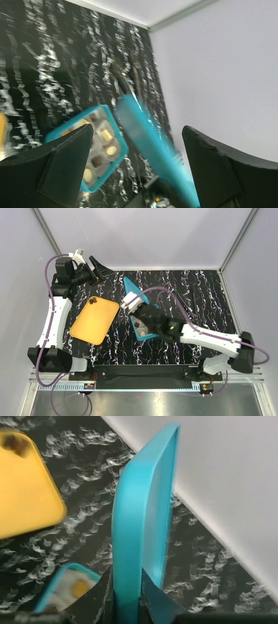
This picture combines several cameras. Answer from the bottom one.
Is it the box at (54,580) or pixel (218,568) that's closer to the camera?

the box at (54,580)

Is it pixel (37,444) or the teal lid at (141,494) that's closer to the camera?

the teal lid at (141,494)

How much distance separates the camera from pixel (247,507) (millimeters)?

about 640 mm

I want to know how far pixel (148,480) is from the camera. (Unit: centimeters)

about 9.1 cm

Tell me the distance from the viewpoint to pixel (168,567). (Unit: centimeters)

about 55.2 cm

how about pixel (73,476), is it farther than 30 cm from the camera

yes

